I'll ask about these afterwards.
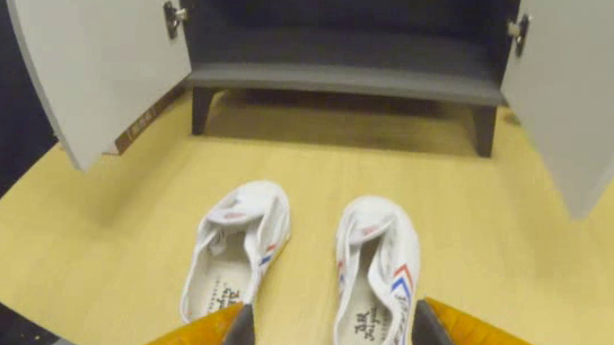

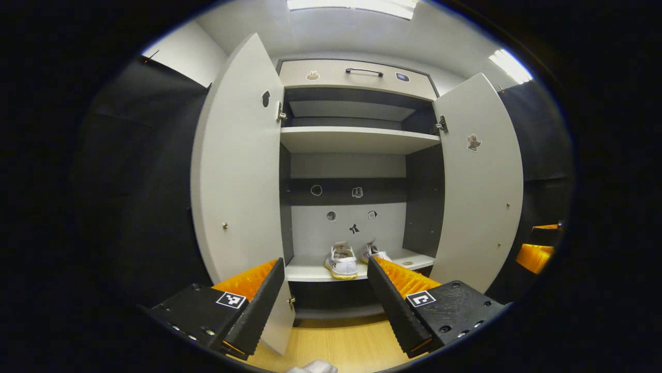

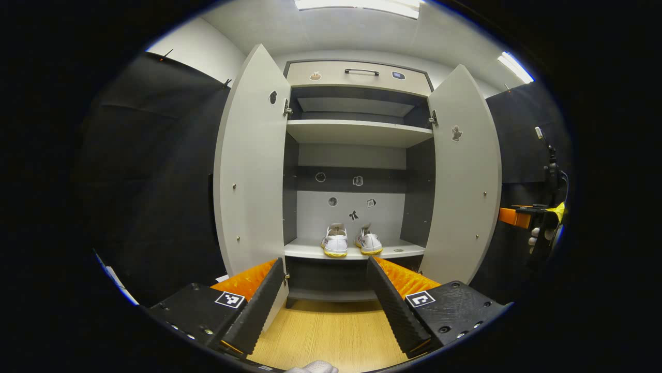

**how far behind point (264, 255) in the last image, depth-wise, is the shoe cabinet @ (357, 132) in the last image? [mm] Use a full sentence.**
The front-to-back separation from point (264, 255) in the last image back to the shoe cabinet @ (357, 132) in the last image is 188 mm.

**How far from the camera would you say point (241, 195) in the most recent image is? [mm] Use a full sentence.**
The estimated depth of point (241, 195) in the most recent image from the camera is 239 mm.

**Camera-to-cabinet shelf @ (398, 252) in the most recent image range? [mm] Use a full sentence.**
The distance from the camera to the cabinet shelf @ (398, 252) in the most recent image is 417 mm.

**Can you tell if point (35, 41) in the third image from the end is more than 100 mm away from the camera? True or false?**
true

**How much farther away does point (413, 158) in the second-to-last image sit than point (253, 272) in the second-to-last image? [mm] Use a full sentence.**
Along the optical axis, point (413, 158) in the second-to-last image lies beyond point (253, 272) in the second-to-last image by 451 mm.

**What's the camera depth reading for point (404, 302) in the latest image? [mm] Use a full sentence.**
From the lens, point (404, 302) in the latest image is about 66 mm away.

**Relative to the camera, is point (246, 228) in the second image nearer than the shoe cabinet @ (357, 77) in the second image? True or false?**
true

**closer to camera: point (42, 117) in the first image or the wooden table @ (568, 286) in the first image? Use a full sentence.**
When point (42, 117) in the first image and the wooden table @ (568, 286) in the first image are compared by distance to the camera, the closer is the wooden table @ (568, 286) in the first image.

